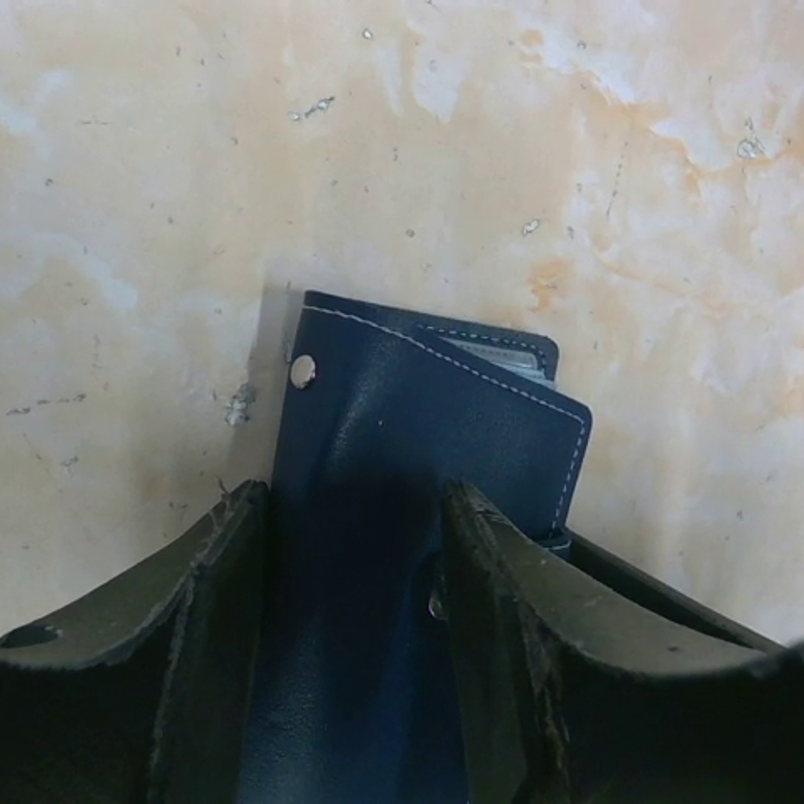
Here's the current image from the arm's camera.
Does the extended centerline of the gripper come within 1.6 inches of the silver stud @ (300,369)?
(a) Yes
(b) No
a
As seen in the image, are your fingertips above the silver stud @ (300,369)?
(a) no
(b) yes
a
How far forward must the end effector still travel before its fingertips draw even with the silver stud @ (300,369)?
0.6 inches
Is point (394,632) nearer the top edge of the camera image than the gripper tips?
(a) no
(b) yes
a
